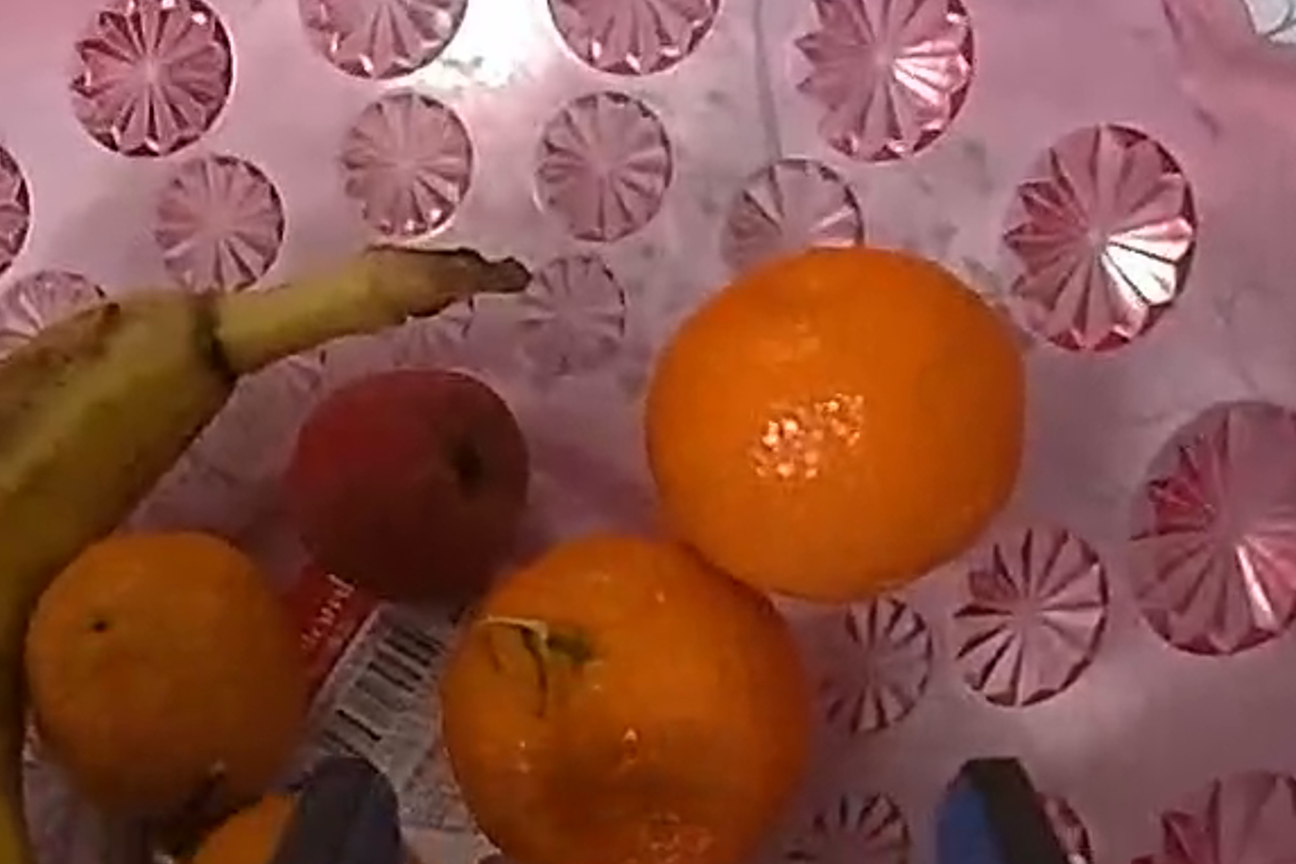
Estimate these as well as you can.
From the camera's view, compared with the orange at 842,399, is the small red fruit at 415,471 right or left?
Answer:
left
Check this for me: is the small red fruit at 415,471 narrower than 8 centimetres? Write 1 for yes and 0 for no.
Answer:
1
i want the small red fruit at 415,471 where the banana at 50,451 is. how far left/right, up/down and forward/back in camera terms? Give it in centimetres.
Answer:
5 to the left / 0 up / 0 forward
Is the width of the orange at 842,399 smaller than 5.7 centimetres? Write 1 for yes and 0 for no.
Answer:
1
